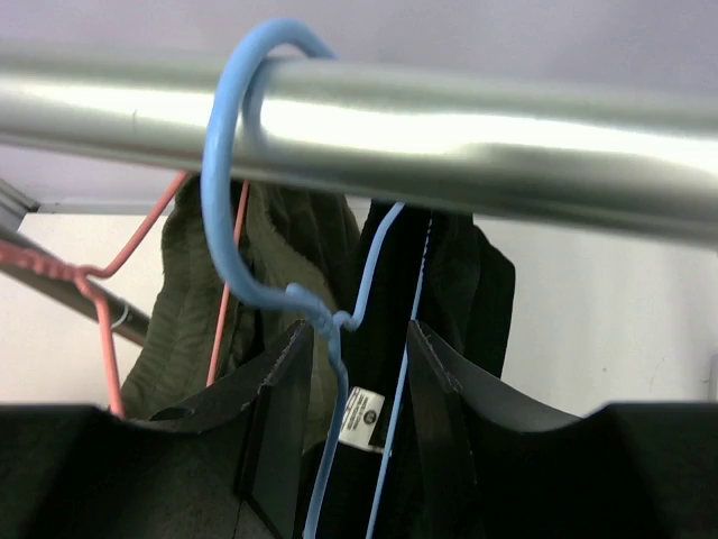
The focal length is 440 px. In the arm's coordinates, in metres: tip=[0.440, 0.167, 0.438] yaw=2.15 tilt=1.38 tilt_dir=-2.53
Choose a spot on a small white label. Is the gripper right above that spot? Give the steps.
Small white label: at (361, 418)
Spot straight below the gripper: (389, 404)
Error right in the image ≈ -0.015 m
Error up in the image ≈ -0.007 m
Image right, in the arm's axes = (cos(yaw), sin(yaw)) = (cos(2.15), sin(2.15)) = (-0.547, 0.837)
Image up, in the arm's axes = (-sin(yaw), cos(yaw)) = (-0.837, -0.547)
Move = error right · image right + error up · image up = -0.015 · (-0.547, 0.837) + (-0.007) · (-0.837, -0.547) = (0.014, -0.009) m
Goal = tip + move = (0.440, 0.167) + (0.014, -0.009) = (0.454, 0.158) m
Distance to move = √(0.014² + (-0.009)²) = 0.017 m
Lined up (within 0.02 m)? 0.017 < 0.02, so yes
